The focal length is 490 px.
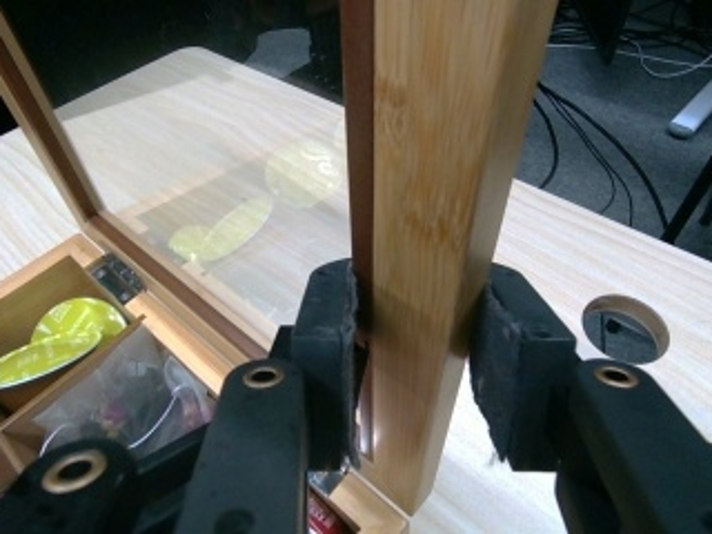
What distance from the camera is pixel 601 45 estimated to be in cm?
144.1

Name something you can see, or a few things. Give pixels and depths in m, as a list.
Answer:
- tea box lid (434,167): 0.069 m

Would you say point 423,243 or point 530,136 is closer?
point 423,243

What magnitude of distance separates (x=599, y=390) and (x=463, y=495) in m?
0.198

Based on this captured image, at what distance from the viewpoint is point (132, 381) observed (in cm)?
21.3

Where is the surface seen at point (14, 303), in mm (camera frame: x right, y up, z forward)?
(-174, -19, 250)

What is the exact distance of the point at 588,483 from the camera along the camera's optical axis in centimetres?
6.8

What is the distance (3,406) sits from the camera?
0.213m

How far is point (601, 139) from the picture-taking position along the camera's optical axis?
1.395m

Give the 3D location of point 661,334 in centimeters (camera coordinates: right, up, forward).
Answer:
(18.8, -4.2, 29.0)

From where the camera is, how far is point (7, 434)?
19.8 cm

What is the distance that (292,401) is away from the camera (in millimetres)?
63

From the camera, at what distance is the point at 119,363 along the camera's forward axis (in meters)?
0.216

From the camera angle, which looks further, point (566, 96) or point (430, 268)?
point (566, 96)

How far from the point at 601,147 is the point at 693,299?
123.6 centimetres

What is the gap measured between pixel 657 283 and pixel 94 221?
0.344 metres

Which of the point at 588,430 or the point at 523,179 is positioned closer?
the point at 588,430
